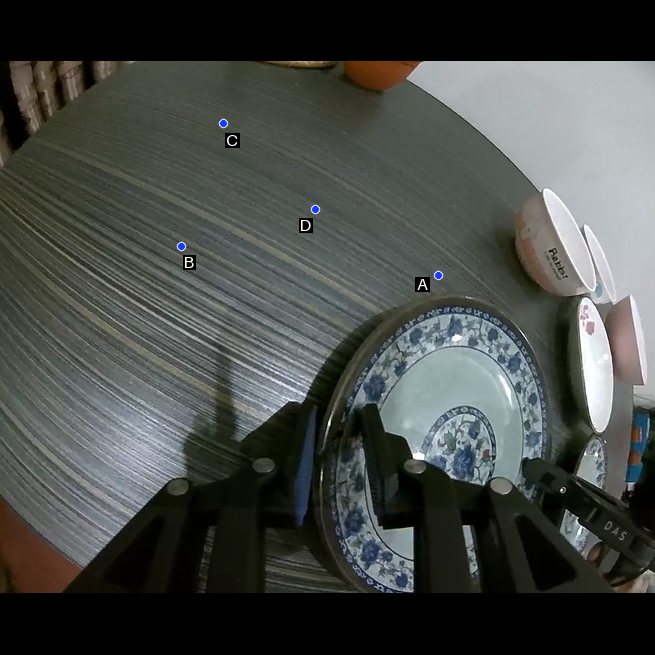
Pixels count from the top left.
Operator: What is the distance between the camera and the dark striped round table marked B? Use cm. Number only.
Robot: 11.6
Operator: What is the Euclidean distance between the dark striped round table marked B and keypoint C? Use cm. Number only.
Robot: 10.4
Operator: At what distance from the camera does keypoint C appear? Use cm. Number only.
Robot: 14.6
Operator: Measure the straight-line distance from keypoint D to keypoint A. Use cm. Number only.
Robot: 8.6
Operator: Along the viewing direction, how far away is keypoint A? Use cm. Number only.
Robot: 17.0
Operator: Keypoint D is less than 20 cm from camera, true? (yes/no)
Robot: Yes.
